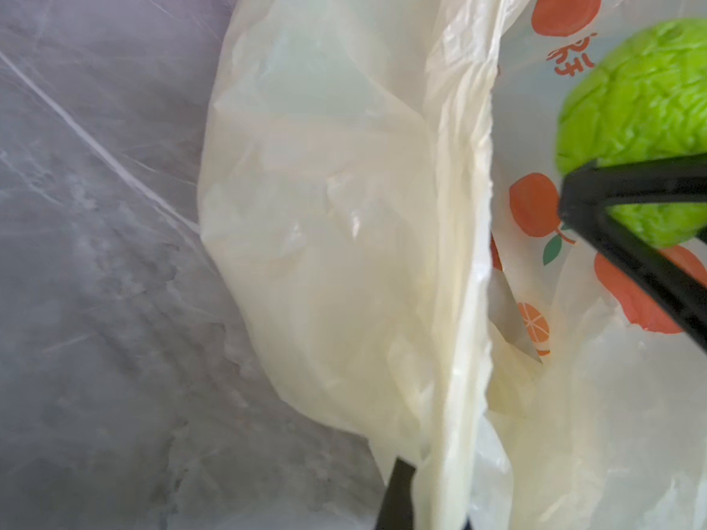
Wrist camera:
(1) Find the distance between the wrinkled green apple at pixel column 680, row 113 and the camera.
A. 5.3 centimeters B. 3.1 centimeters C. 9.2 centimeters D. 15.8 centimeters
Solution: C
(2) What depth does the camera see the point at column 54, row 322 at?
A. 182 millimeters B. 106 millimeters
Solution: A
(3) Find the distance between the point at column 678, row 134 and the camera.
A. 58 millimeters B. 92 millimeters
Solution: B
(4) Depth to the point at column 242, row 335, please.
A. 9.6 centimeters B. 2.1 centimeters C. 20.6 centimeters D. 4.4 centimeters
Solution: C
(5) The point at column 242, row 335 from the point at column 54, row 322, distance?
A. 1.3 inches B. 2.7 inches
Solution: B
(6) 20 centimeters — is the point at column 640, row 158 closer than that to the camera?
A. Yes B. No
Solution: A
